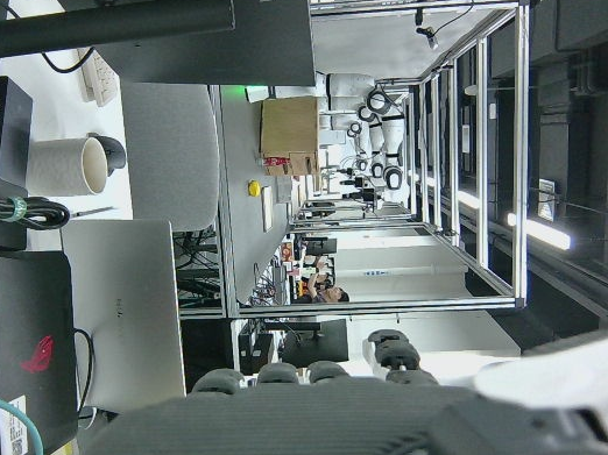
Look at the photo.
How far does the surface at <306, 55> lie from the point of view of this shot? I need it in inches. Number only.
30.4
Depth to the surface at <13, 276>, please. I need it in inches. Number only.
26.4
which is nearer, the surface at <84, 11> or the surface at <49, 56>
surface at <84, 11>
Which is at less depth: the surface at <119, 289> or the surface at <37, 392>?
surface at <37, 392>
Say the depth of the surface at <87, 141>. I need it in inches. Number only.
30.2
